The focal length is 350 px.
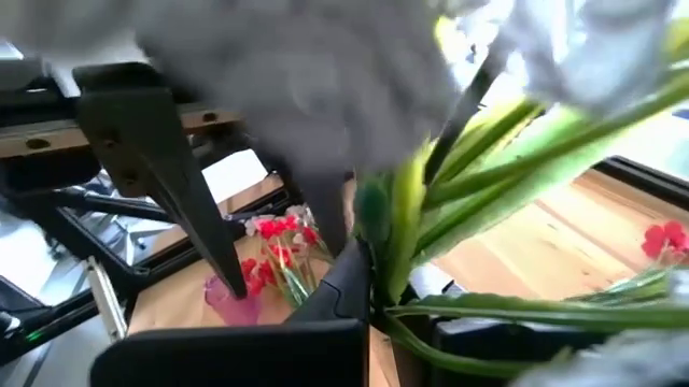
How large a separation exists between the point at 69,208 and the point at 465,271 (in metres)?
0.59

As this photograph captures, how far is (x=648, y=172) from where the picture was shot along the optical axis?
408mm

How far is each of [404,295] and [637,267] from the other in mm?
385

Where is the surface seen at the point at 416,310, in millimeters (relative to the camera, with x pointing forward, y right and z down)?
(67, 12, 22)

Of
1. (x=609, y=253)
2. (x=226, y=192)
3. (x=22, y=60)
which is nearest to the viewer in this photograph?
(x=22, y=60)

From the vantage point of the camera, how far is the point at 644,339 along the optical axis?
3.6 cm

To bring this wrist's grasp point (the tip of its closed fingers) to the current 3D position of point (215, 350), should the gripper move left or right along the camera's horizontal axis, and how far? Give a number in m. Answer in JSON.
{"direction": "left", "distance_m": 0.024}

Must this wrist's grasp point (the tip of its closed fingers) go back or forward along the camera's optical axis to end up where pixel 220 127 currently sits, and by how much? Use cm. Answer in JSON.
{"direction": "forward", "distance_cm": 5.7}

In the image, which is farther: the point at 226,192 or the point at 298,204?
the point at 226,192

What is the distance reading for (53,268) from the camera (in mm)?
2856

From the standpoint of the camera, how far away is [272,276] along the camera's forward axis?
49.2 cm

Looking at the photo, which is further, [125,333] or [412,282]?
[125,333]

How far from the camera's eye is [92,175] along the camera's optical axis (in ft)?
0.50

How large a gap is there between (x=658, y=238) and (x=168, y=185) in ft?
1.41

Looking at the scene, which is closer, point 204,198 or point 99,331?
point 204,198

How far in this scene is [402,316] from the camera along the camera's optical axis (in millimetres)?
78

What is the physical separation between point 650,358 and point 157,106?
134mm

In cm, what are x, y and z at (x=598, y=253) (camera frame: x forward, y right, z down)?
(37.0, 26.3, 6.4)

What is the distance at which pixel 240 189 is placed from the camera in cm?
81.9

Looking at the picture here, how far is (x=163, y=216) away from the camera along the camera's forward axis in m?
0.59

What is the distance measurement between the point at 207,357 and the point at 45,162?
16.0cm

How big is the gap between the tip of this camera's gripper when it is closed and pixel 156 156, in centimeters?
8.4

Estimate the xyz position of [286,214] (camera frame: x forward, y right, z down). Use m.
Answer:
(0.659, -0.121, 0.039)

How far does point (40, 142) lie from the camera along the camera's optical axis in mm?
126

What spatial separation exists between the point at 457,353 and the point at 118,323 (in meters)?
0.68

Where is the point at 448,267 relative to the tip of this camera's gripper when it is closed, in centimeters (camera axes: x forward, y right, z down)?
(32.1, 10.9, 7.2)

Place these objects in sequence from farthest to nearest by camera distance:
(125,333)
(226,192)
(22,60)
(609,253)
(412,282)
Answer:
(226,192) → (125,333) → (609,253) → (22,60) → (412,282)
